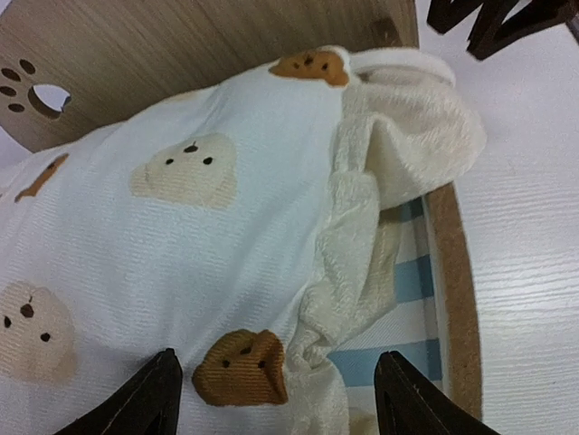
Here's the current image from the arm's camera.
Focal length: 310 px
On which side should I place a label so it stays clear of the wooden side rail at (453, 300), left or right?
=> Left.
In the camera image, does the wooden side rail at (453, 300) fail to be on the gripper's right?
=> No.
